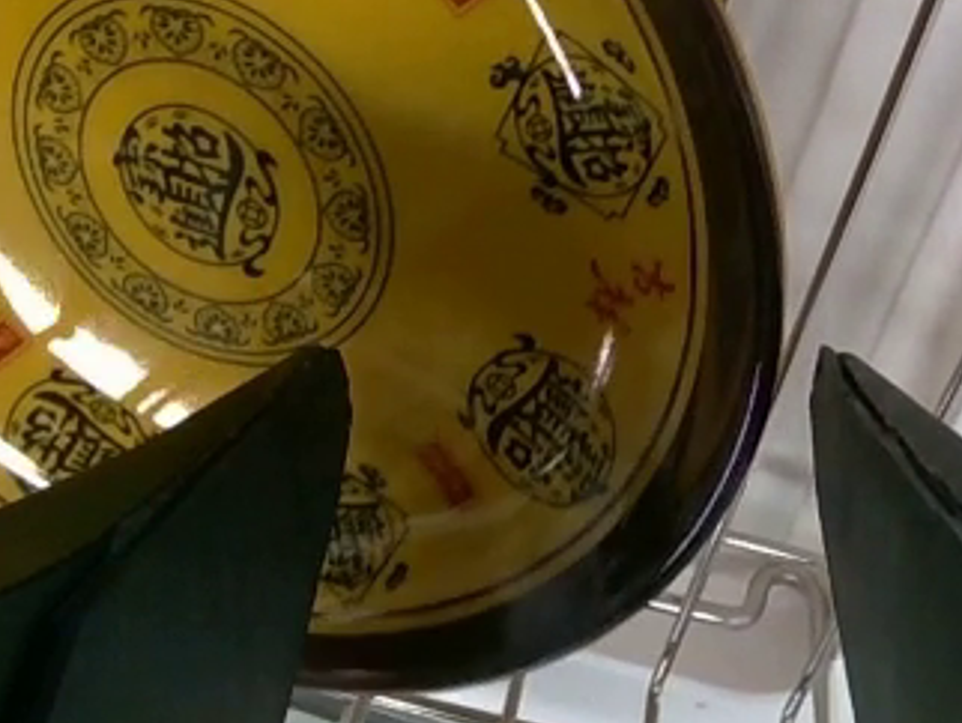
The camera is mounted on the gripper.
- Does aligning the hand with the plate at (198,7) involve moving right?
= no
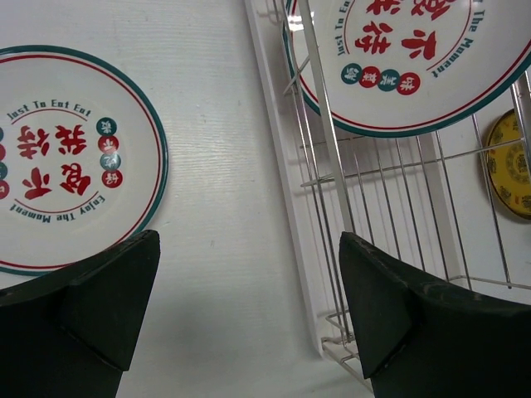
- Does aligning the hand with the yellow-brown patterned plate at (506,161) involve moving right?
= yes
